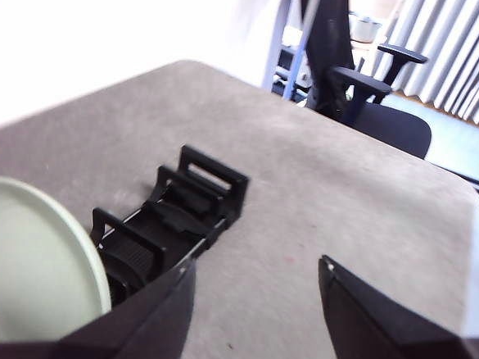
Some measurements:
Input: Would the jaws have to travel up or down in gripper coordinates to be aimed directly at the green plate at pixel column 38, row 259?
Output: Down.
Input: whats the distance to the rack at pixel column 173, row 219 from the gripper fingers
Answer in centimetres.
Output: 40.9 centimeters.
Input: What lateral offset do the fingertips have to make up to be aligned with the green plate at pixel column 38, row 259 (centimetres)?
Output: 18.4 centimeters left.
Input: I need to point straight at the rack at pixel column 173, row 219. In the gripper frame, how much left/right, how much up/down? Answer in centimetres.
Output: 11.8 centimeters left, 14.5 centimeters down.
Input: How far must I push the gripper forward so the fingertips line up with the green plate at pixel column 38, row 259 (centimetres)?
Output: 16.1 centimeters.
